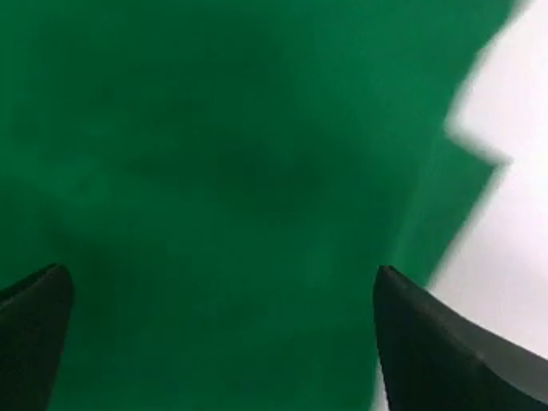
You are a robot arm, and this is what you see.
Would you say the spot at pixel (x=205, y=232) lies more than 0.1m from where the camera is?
yes
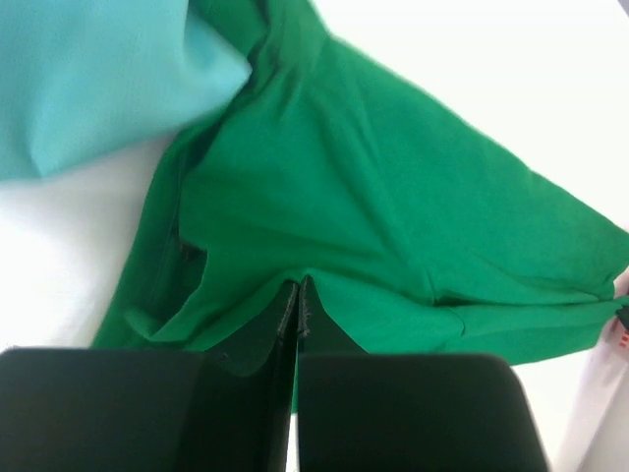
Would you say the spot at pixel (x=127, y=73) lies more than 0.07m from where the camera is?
yes
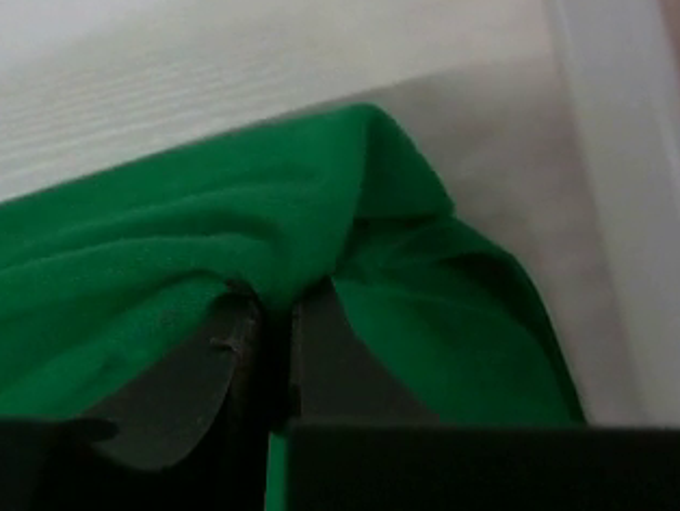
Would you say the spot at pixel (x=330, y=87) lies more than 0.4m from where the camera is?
no
